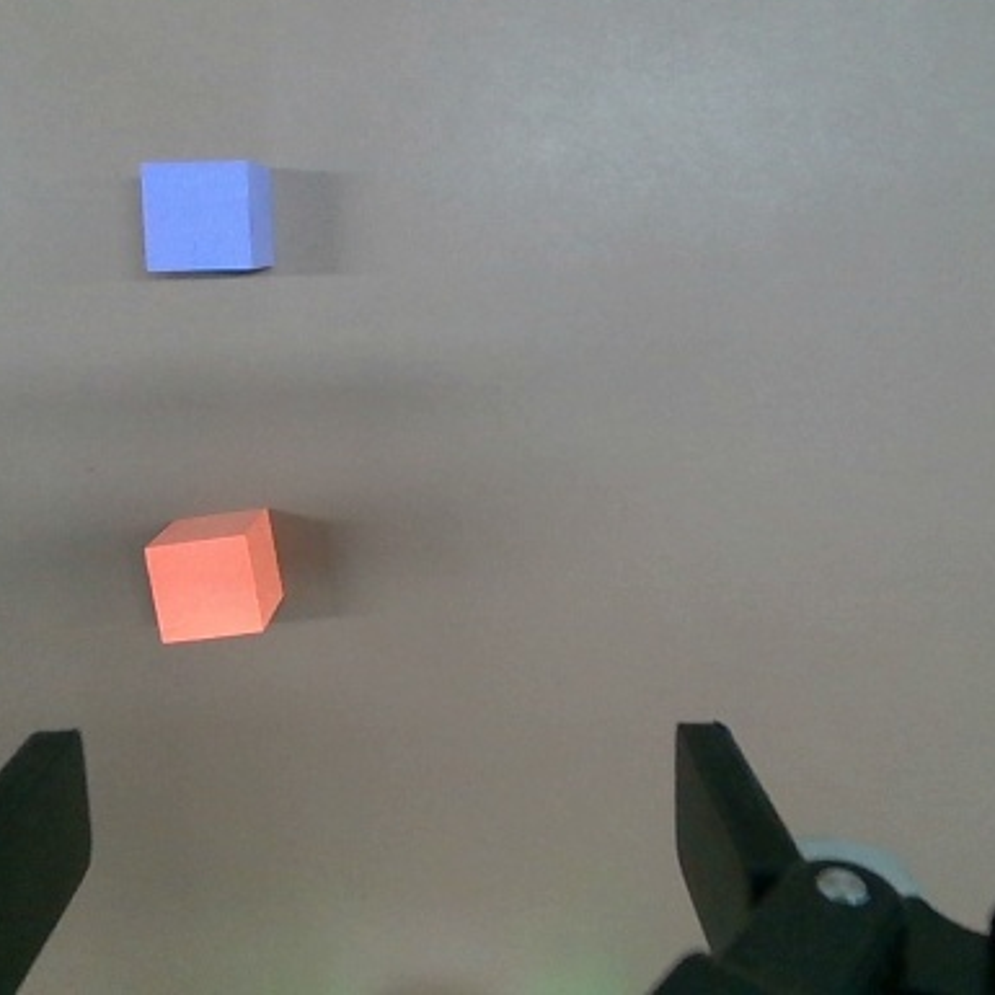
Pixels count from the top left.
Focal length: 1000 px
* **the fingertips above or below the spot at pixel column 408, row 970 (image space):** above
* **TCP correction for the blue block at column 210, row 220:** left: 11.6cm and up: 10.1cm
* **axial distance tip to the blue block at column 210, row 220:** 40.4cm
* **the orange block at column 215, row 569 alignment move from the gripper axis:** left: 12.0cm and down: 9.9cm
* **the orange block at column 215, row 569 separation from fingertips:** 43.9cm
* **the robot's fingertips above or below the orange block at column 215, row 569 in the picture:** below
